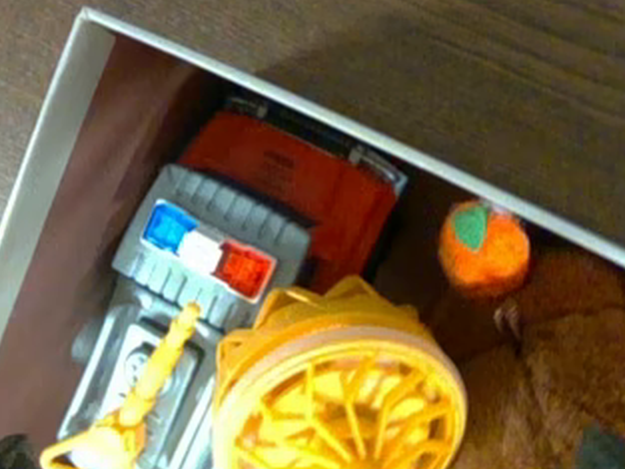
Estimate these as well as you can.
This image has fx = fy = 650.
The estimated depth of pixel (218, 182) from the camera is 14.0 cm.
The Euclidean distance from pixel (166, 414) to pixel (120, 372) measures 1.4 cm.
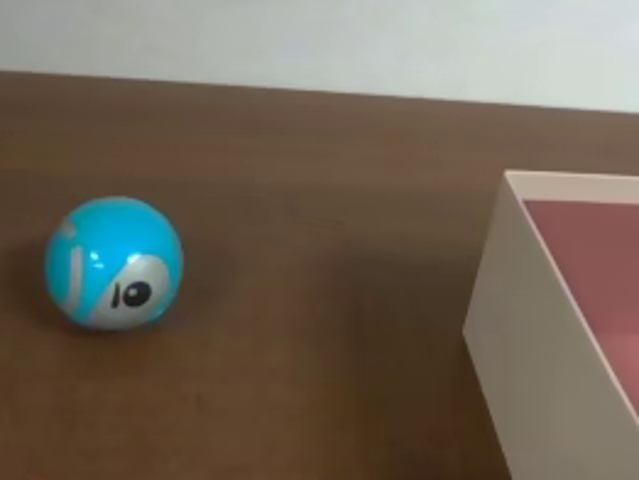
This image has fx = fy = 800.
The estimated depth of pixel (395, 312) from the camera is 40.4 cm.
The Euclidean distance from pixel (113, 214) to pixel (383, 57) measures 32.6 cm.
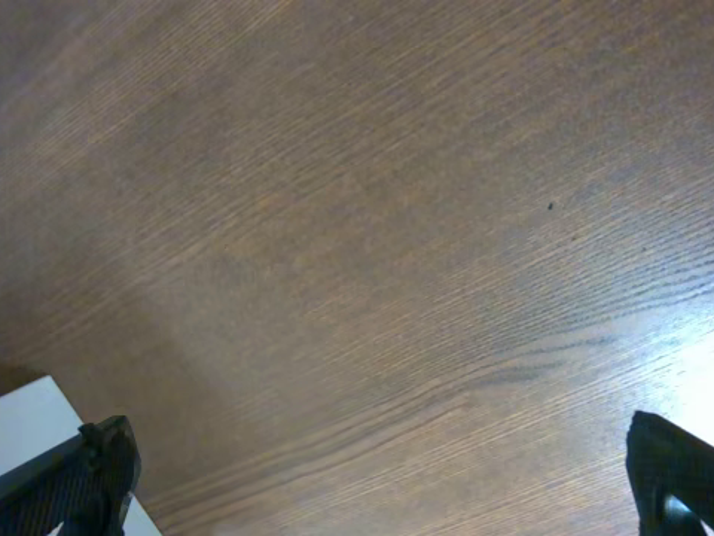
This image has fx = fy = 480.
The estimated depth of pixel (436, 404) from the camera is 31.8 cm.
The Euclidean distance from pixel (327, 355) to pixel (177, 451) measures 14.1 cm.
